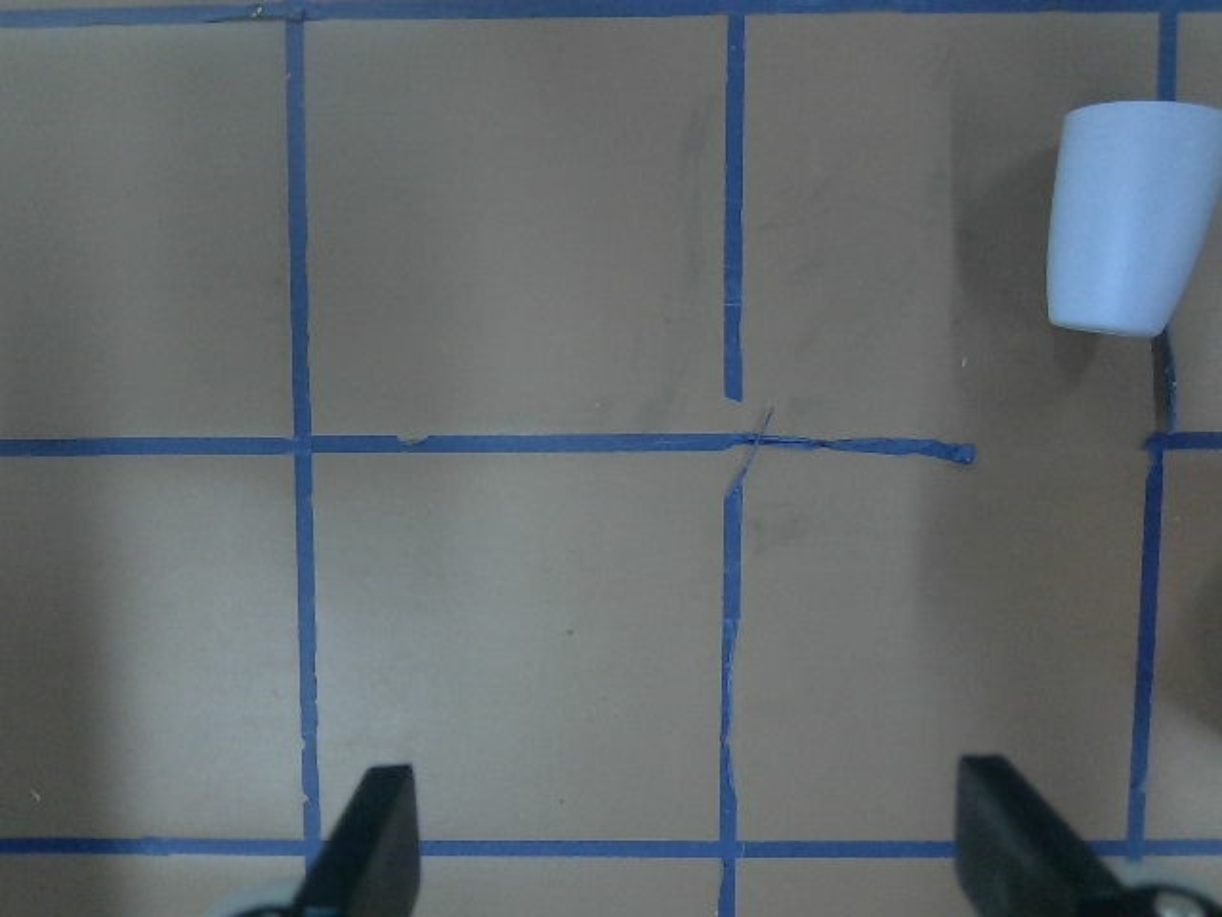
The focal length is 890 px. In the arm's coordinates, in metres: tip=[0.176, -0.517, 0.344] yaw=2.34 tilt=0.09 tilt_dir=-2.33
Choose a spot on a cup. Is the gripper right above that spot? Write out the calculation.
Cup: at (1138, 167)
Going straight down, the gripper lands at: (645, 557)
Gap right in the picture ≈ 0.239 m
Gap up in the picture ≈ 0.189 m
Picture right, in the arm's axes = (cos(yaw), sin(yaw)) = (cos(2.34), sin(2.34)) = (-0.696, 0.718)
Picture up, in the arm's axes = (-sin(yaw), cos(yaw)) = (-0.718, -0.696)
Move = gap right × picture right + gap up × picture up = 0.239 × (-0.696, 0.718) + 0.189 × (-0.718, -0.696) = (-0.302, 0.040) m
Goal = tip + move = (0.176, -0.517) + (-0.302, 0.040) = (-0.126, -0.477) m
Length of the move = √((-0.302)² + 0.040²) = 0.305 m
Lined up (within 0.02 m)? 0.305 ≥ 0.02, so no
